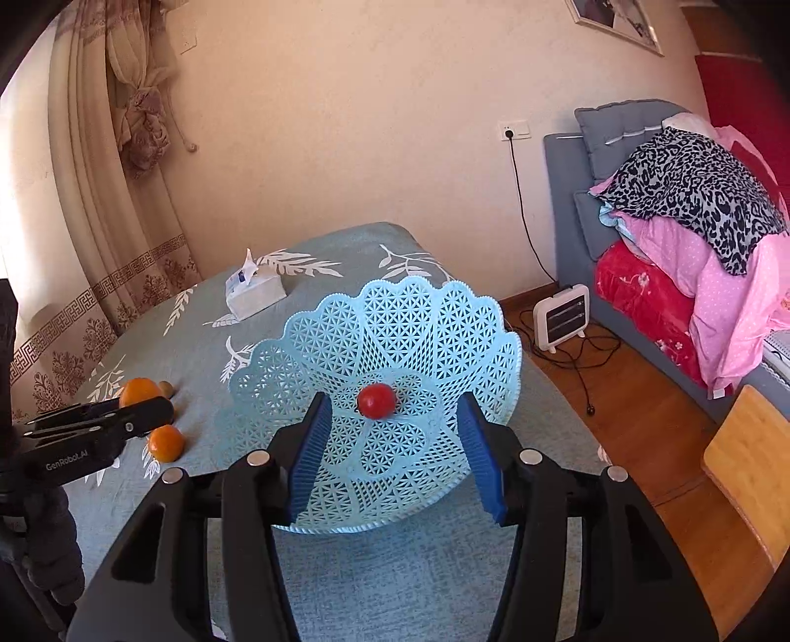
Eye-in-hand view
1. If a detector's box for the red tomato-like fruit located at (376, 400) landed squarely on the orange located at (166, 442), is the box displaced to the left or right of where it belongs? Return JSON.
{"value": "left"}
2. On a mirror-reversed display of this view, which side of the red tomato-like fruit located at (376, 400) would the orange located at (166, 442) show up on, right or left? Return JSON.
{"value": "right"}
